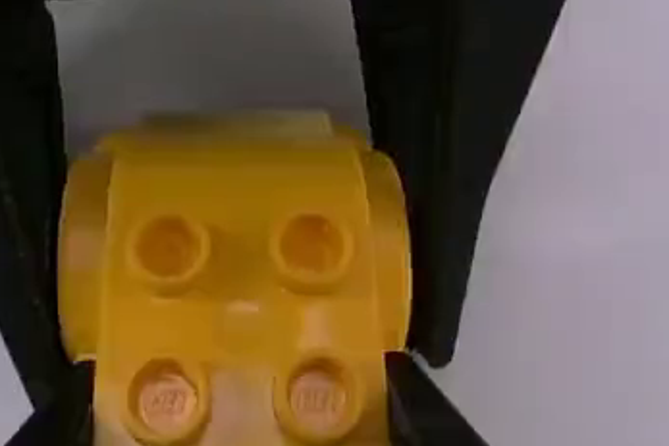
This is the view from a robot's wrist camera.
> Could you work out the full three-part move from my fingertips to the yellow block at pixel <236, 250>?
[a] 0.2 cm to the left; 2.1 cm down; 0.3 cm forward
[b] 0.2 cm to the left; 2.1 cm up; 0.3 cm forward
[b]
